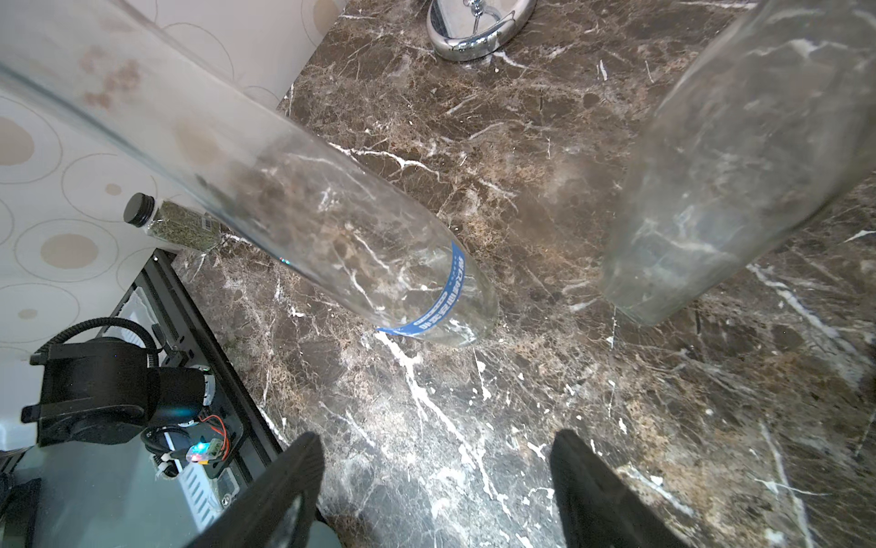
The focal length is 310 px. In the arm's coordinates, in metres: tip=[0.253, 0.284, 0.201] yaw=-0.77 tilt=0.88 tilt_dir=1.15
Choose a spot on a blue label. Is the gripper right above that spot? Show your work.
Blue label: pixel (439, 311)
Going straight down, the gripper lands at: (523, 413)
Gap right in the image ~ -0.025 m
Gap up in the image ~ 0.056 m
Image right, in the arm's axes = (cos(yaw), sin(yaw)) = (cos(-0.77), sin(-0.77)) = (0.718, -0.696)
Image up, in the arm's axes = (-sin(yaw), cos(yaw)) = (0.696, 0.718)
Move = gap right * image right + gap up * image up = -0.025 * (0.718, -0.696) + 0.056 * (0.696, 0.718) = (0.021, 0.058) m
Goal = tip + move = (0.253, 0.284) + (0.021, 0.058) = (0.274, 0.342) m
Distance to move = sqrt(0.021**2 + 0.058**2) = 0.062 m
Lined up (within 0.02 m)? 0.062 >= 0.02, so no
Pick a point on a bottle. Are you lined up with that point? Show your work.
Bottle: pixel (758, 139)
Going straight down, the gripper lands at: (523, 413)
Gap right in the image ~ 0.095 m
Gap up in the image ~ 0.076 m
Image right, in the arm's axes = (cos(yaw), sin(yaw)) = (cos(-0.77), sin(-0.77)) = (0.718, -0.696)
Image up, in the arm's axes = (-sin(yaw), cos(yaw)) = (0.696, 0.718)
Move = gap right * image right + gap up * image up = 0.095 * (0.718, -0.696) + 0.076 * (0.696, 0.718) = (0.121, -0.012) m
Goal = tip + move = (0.253, 0.284) + (0.121, -0.012) = (0.374, 0.272) m
Distance to move = sqrt(0.121**2 + (-0.012)**2) = 0.122 m
Lined up (within 0.02 m)? 0.122 >= 0.02, so no
